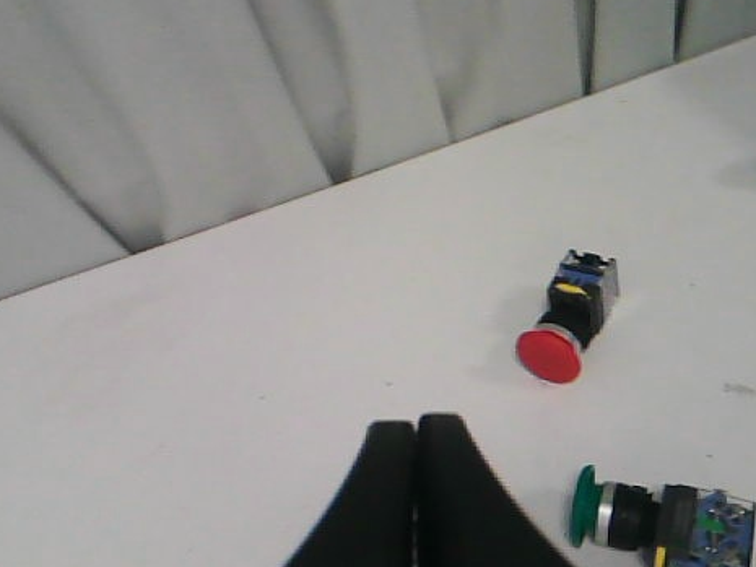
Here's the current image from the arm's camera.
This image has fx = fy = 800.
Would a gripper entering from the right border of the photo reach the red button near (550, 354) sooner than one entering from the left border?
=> yes
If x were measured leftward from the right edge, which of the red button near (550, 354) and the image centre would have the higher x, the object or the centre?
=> the centre
